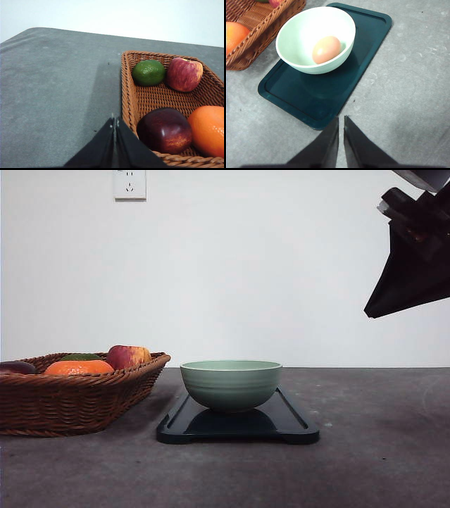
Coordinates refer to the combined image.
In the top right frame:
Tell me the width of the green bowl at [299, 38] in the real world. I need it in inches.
5.1 inches
